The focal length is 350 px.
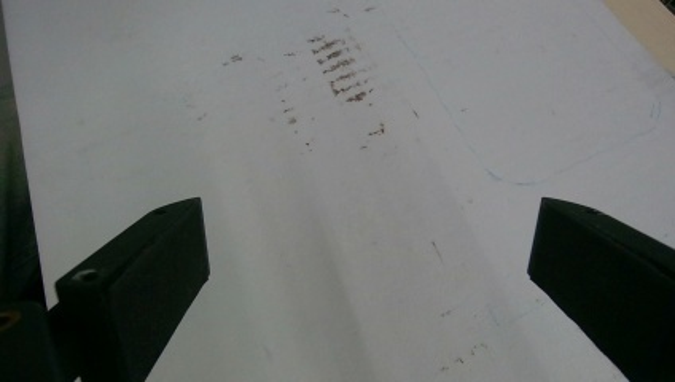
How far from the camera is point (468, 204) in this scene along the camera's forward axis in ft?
0.804

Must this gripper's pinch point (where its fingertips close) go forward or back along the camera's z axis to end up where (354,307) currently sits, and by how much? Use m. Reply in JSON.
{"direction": "forward", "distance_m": 0.104}

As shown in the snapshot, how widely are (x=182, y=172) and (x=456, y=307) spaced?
0.205 metres

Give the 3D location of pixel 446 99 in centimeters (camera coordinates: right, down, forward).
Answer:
(8.7, -7.3, 27.5)

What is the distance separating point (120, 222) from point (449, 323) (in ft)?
0.732

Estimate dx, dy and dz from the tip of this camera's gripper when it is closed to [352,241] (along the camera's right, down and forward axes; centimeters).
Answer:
(0.2, 2.7, 11.9)

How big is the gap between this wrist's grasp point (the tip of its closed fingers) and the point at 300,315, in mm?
127

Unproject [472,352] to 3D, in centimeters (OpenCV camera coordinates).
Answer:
(8.3, 10.0, 21.1)

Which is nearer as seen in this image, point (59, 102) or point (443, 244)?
point (443, 244)

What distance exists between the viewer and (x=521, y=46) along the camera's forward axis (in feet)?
0.982

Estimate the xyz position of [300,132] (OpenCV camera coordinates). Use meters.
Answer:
(-0.027, -0.043, 0.258)

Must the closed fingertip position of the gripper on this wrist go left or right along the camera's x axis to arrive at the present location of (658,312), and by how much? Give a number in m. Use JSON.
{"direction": "right", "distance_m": 0.050}

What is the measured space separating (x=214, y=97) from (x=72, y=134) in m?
0.103

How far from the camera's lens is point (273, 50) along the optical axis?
0.929 feet

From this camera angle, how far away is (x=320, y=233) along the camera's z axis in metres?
0.232

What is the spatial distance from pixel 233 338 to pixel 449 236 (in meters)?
0.153

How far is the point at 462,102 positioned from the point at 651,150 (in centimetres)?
15.2

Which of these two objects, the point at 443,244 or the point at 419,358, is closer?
the point at 419,358

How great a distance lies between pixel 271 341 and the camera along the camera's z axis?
0.679ft

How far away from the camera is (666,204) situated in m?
0.254

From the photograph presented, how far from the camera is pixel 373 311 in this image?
0.710ft

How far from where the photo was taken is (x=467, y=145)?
26.2cm

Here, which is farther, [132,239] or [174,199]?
[174,199]

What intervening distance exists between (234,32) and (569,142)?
0.283m

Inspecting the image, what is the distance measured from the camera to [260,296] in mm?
216

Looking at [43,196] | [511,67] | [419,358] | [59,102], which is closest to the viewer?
[419,358]

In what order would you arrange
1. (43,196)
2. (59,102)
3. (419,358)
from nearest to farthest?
(419,358)
(43,196)
(59,102)
